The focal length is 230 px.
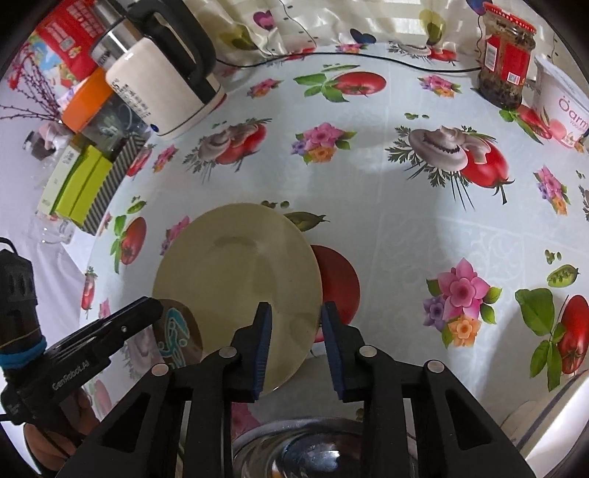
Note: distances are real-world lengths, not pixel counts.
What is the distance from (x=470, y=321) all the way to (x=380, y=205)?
102mm

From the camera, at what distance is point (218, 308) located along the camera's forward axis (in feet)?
0.510

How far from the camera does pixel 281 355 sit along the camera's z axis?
11.9cm

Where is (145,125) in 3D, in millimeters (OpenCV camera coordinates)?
(-349, -293, 385)

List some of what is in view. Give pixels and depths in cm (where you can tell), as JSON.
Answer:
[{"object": "beige plate", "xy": [236, 279], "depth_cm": 15.2}, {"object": "white kettle", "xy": [158, 85], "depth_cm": 21.0}, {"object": "red-lidded jar", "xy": [504, 59]}, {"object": "green box", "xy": [81, 184]}, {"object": "yogurt tub", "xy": [563, 107]}, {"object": "steel bowl", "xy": [306, 452]}]

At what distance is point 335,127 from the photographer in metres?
0.193

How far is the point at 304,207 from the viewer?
0.564 ft

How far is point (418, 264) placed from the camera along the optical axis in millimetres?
131

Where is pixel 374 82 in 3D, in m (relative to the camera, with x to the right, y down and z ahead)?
(0.096, -0.201, 0.204)

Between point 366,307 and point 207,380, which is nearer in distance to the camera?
point 207,380

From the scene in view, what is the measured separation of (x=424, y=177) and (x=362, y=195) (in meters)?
0.054

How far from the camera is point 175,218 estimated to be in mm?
222

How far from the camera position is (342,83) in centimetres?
21.9

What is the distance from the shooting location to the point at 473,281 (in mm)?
113

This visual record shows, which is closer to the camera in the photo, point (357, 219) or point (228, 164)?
point (357, 219)

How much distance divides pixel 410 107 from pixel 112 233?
1.432 feet

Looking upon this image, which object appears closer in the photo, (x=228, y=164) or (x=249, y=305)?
(x=249, y=305)

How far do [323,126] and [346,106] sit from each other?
3.9 centimetres
